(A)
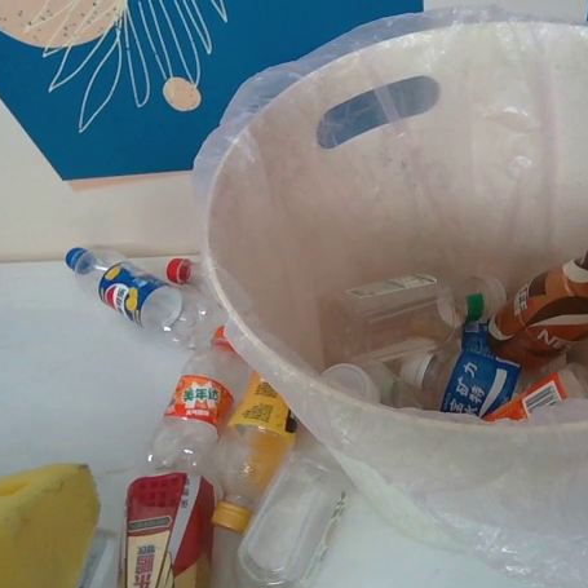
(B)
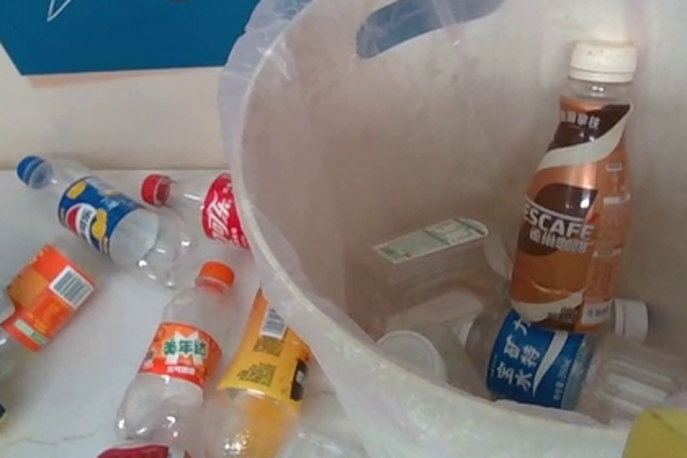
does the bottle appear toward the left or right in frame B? right
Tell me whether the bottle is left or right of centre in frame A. right
